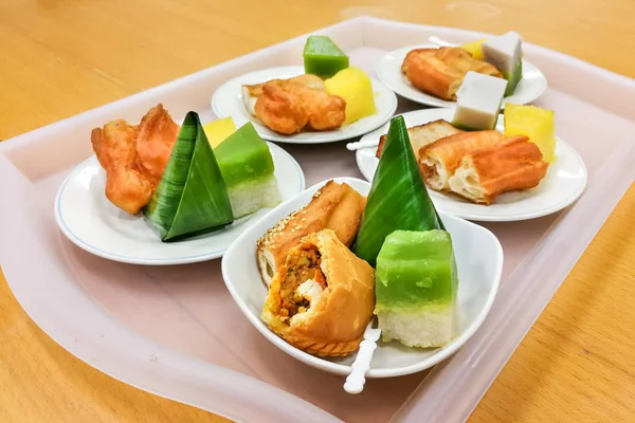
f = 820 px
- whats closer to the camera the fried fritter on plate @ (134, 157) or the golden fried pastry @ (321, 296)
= golden fried pastry
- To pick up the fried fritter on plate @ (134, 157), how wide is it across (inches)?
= 3
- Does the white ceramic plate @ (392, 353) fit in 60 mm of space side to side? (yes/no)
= no
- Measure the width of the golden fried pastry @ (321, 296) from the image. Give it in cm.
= 6
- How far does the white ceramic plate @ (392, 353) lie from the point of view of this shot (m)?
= 0.43
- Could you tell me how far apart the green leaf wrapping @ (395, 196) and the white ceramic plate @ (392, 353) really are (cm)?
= 9
